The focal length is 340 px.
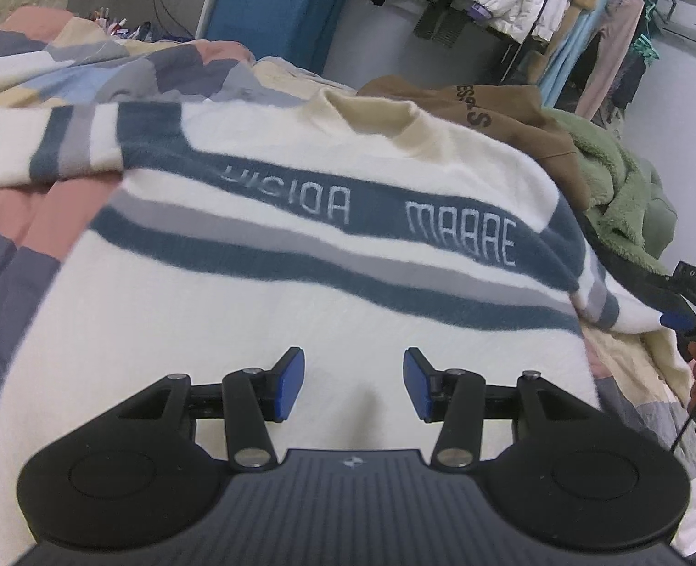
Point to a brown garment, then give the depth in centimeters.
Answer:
(507, 121), 48.8 centimeters

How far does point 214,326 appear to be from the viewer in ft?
0.658

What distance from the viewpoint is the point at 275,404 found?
0.335 feet

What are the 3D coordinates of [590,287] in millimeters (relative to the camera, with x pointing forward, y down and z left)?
(407, 7, -344)

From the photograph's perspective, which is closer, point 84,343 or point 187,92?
point 84,343

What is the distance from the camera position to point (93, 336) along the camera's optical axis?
0.161 metres

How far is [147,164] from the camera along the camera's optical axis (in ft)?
0.873

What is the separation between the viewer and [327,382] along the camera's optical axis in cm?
20.4

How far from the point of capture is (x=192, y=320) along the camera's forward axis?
19.6cm

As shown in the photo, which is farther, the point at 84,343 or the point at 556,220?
the point at 556,220

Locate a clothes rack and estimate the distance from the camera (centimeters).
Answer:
(539, 14), 98.7 centimeters

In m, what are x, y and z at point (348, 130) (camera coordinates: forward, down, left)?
(0.465, -0.218, 0.000)

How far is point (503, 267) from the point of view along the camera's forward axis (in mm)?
355

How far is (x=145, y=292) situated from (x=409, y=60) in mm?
2581

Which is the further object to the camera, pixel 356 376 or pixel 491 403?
pixel 356 376

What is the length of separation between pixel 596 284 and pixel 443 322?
321 mm

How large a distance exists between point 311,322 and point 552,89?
193.9 centimetres

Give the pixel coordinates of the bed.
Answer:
(29, 226)

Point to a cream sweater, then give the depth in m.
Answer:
[273,318], 0.223 m

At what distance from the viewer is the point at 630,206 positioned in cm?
58.5

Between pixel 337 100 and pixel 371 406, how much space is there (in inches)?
17.13
